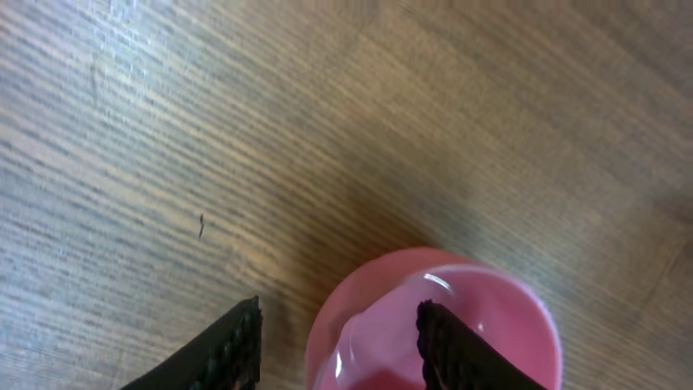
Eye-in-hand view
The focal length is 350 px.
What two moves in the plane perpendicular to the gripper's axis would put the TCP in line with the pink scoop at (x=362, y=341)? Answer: Shift 0.6 centimeters to the right and 2.1 centimeters down.
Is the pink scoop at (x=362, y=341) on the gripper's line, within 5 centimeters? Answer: Yep.
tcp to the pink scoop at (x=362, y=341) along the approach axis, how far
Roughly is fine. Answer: 1 centimeter.
